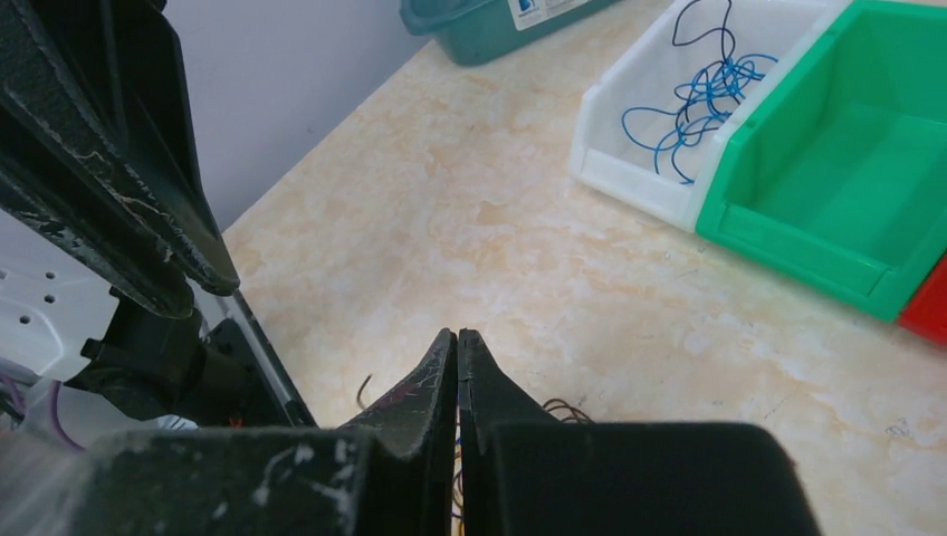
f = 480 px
Suppose you drive the end effector forward by 11 cm. Would you still come up short of the red plastic bin near (921, 318)?
no
the shallow white plastic bin near (777, 27) less than 17 cm from the end effector fingertips
no
What side-to-side motion aligns the claw with the red plastic bin near (921, 318)? Answer in cm. Answer in a sentence.
It comes to 23.8 cm to the right.
